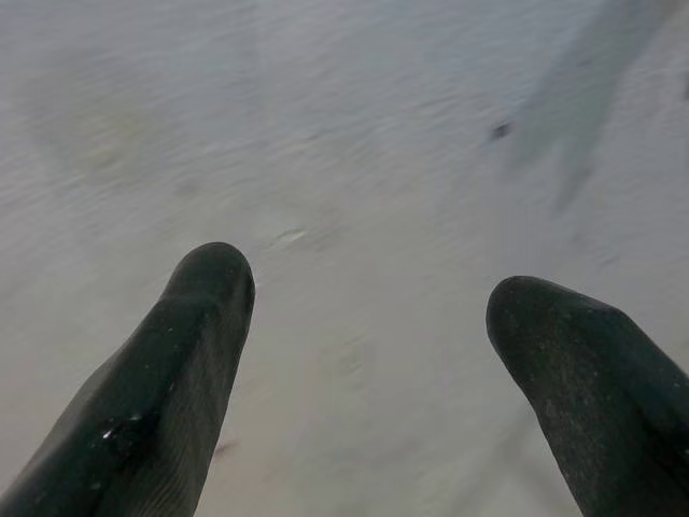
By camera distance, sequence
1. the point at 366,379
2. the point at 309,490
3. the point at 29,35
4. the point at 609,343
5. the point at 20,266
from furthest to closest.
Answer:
the point at 309,490 > the point at 366,379 > the point at 20,266 > the point at 29,35 > the point at 609,343

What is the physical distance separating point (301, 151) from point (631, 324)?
145mm

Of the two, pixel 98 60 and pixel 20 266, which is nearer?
pixel 98 60

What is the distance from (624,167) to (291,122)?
16.3 centimetres

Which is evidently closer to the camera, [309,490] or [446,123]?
[446,123]

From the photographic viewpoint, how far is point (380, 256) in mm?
223

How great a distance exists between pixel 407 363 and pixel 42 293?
0.197 metres

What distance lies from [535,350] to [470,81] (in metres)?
0.133

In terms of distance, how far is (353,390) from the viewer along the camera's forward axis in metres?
0.273

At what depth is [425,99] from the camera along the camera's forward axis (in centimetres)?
18.3

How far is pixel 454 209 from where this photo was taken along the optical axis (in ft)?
0.699

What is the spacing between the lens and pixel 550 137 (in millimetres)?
200

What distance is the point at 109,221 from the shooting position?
194 mm

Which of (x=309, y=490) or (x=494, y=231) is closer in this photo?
(x=494, y=231)

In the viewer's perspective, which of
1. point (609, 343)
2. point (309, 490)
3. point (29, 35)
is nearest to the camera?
point (609, 343)

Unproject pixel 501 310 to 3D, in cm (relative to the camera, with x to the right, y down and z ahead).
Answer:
(3.5, 1.3, 9.9)

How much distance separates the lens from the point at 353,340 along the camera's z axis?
250 mm

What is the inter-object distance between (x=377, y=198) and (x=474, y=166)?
0.155ft

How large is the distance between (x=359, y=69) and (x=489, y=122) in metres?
0.063

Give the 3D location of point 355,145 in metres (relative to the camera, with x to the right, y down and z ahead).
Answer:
(0.004, -0.047, 0.190)

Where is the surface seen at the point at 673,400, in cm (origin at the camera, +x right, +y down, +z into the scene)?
(4.4, 2.0, 5.8)

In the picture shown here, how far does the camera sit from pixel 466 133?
19.3 cm

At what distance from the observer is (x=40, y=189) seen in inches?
7.20
